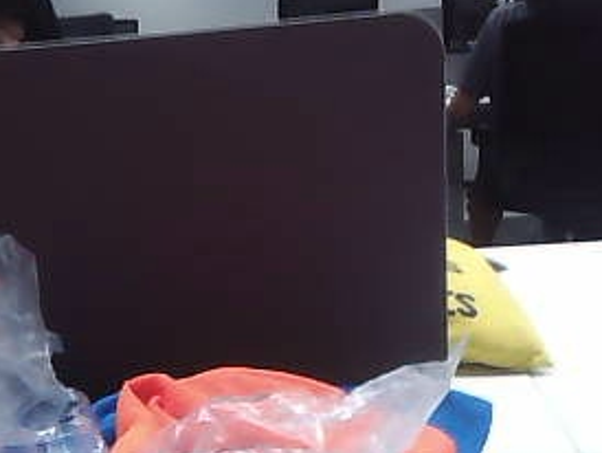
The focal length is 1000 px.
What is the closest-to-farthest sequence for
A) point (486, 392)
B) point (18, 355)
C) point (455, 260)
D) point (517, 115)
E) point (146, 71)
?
point (18, 355) → point (146, 71) → point (486, 392) → point (455, 260) → point (517, 115)

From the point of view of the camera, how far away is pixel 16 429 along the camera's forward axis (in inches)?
19.73

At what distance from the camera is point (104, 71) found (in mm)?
711

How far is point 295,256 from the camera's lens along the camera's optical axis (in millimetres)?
742

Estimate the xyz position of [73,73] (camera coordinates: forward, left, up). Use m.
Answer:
(0.711, 0.162, 0.109)

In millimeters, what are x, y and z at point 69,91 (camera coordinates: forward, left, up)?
(713, 166, 97)

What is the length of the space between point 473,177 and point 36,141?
321.5 cm

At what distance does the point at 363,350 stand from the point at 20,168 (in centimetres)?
29.0

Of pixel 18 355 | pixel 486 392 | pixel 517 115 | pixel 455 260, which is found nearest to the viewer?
pixel 18 355

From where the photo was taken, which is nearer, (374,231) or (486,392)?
(374,231)

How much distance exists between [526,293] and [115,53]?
2.323 feet

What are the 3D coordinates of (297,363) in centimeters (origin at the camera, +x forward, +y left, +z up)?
(76.0, 0.2, -10.4)

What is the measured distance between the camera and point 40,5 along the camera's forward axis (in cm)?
141.1

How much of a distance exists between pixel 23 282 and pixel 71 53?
208 millimetres

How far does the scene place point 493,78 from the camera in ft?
11.697

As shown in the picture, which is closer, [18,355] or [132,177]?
[18,355]

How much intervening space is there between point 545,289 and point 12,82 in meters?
0.778

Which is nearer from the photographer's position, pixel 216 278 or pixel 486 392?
pixel 216 278

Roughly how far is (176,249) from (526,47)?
114.77 inches

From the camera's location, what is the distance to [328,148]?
2.385ft

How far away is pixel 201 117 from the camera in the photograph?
28.34 inches

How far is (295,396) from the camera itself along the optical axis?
1.265 feet

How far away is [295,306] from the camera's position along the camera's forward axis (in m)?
0.750
